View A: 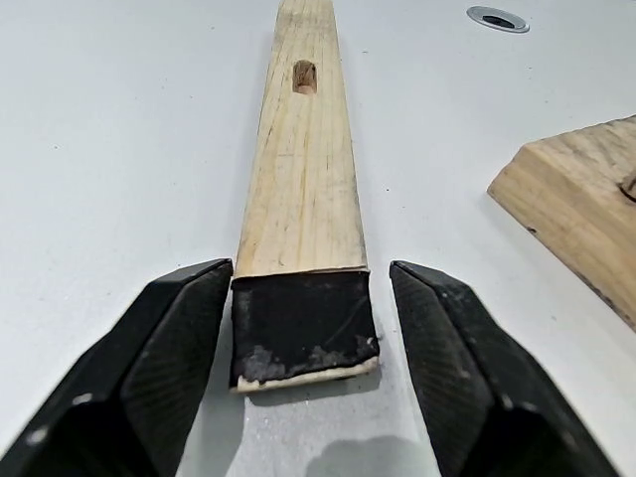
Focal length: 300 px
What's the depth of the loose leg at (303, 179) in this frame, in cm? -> about 11.0 cm
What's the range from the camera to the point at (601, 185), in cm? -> about 11.6 cm
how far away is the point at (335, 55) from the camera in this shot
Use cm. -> about 16.2 cm
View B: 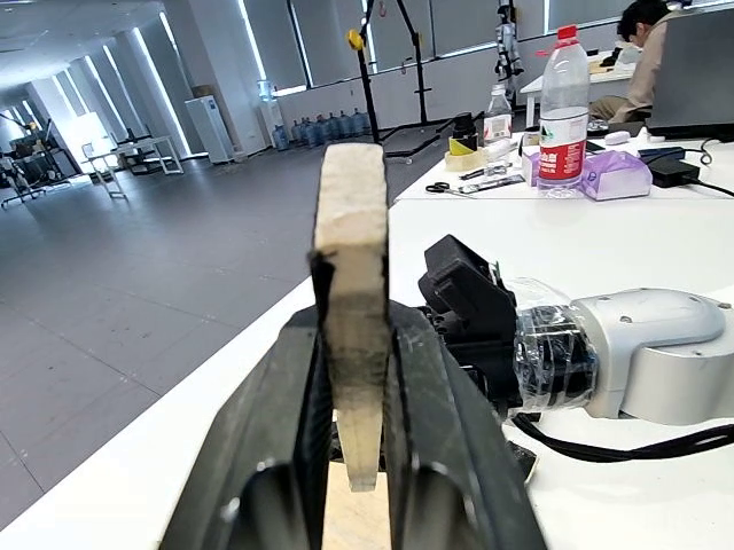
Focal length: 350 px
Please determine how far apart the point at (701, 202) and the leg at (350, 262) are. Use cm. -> about 90.2 cm
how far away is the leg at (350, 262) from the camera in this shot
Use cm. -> about 6.3 cm
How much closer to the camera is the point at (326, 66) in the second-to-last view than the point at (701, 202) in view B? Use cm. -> 51.2 cm
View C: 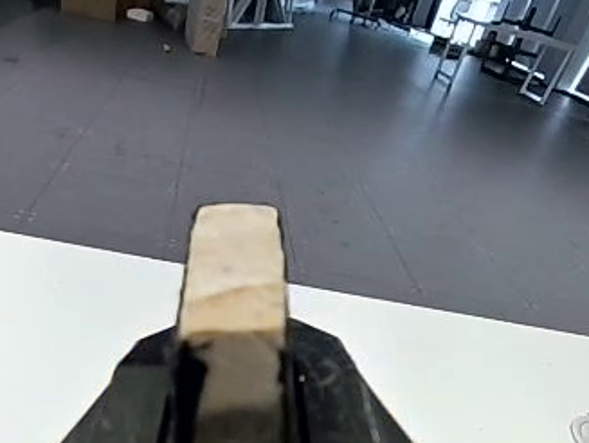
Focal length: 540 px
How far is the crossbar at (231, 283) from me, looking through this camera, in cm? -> about 7.6 cm
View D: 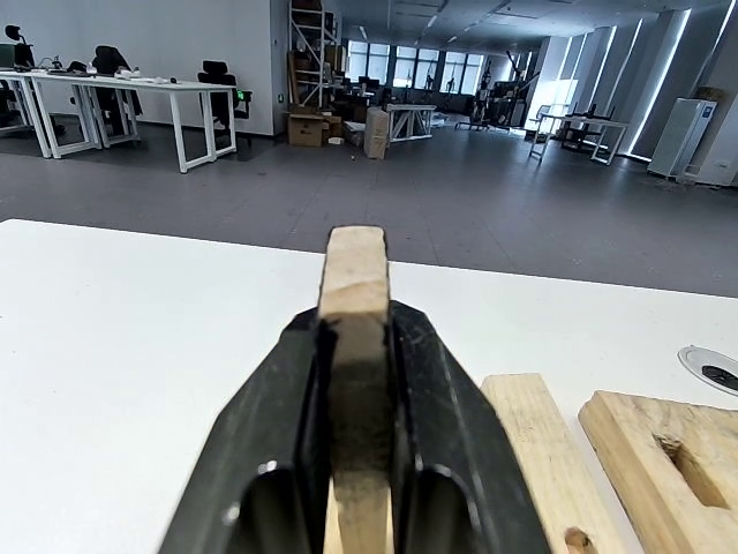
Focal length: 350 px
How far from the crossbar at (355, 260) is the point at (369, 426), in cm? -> about 3.6 cm
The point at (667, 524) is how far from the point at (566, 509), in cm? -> about 4.5 cm
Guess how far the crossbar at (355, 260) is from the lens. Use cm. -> about 7.9 cm
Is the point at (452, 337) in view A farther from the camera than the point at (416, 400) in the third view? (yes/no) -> no
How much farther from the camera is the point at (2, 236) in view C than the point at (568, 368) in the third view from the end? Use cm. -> 19.0 cm
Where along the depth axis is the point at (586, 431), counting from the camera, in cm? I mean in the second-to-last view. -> about 36.9 cm
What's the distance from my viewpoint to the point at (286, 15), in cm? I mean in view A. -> about 19.3 cm
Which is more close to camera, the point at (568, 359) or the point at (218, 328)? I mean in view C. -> the point at (218, 328)
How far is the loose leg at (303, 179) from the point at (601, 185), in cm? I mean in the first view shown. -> about 11.5 cm
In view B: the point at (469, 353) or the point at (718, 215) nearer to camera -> the point at (469, 353)
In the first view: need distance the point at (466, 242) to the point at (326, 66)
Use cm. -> about 11.3 cm
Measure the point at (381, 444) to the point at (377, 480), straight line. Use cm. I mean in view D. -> about 1.1 cm
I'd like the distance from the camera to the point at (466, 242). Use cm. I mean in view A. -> about 12.8 cm
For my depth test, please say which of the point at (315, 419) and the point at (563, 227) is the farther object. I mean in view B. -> the point at (563, 227)
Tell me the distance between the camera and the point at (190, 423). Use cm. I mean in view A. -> about 7.0 cm
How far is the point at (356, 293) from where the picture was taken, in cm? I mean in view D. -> about 6.9 cm
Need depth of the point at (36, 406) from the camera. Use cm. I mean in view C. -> about 26.3 cm
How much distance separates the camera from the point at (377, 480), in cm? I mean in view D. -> about 7.7 cm
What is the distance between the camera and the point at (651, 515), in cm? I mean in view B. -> about 27.3 cm
